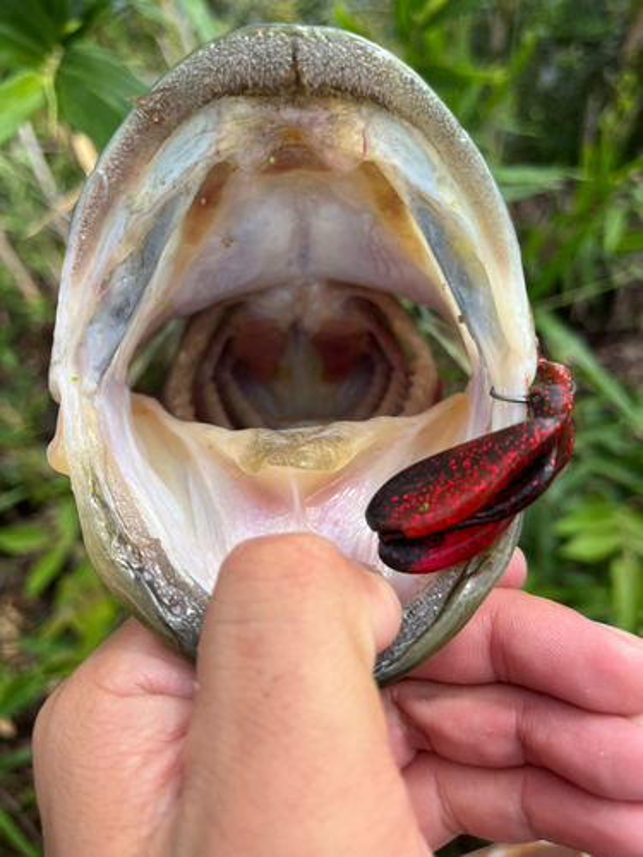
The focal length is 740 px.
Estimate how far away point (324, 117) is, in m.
0.13
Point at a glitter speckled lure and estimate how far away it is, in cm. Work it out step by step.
Pixel: (475, 484)
Edges: (383, 559), (573, 398)
Span in pixels = √((573 - 383)² + (559 - 398)²) = 249 px
Physical span ≈ 4.1 cm
Distance = focal length × physical span / span in pixels = 740 × 4.1 / 249 = 12.2 cm
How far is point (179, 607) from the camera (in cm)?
13.0
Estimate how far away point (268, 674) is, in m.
0.10
